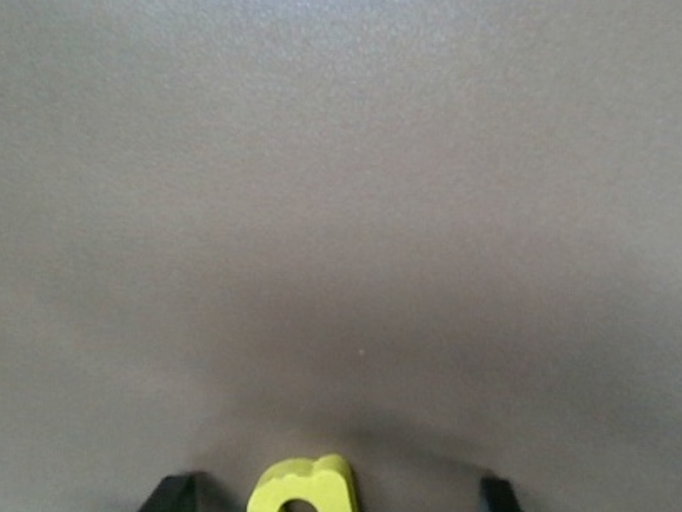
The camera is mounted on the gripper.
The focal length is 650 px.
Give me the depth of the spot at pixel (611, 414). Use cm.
14.3 centimetres
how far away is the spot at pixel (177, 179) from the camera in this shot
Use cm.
14.4 centimetres
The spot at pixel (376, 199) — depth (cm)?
14.0 centimetres
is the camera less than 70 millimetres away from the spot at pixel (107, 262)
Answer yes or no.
no
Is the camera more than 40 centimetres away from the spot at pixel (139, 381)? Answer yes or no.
no
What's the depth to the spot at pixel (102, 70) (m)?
0.142 metres
